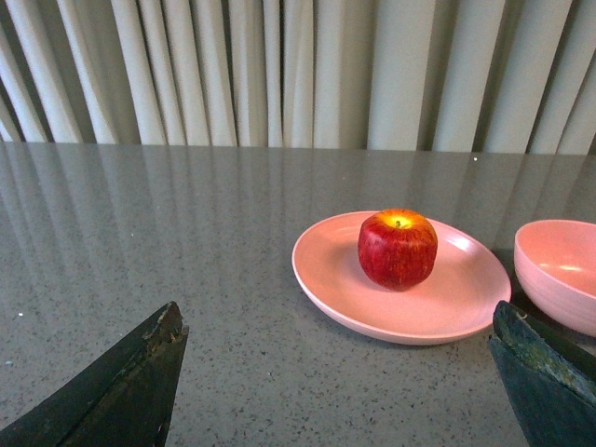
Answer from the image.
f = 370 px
Suppose the arm on whichever side of the frame is closer handles the plate @ (452,304). Is that the left-side arm?
A) no
B) yes
A
Moving the plate @ (452,304) which way, right or left, would make it less off-centre in the picture?
A) right
B) left
B
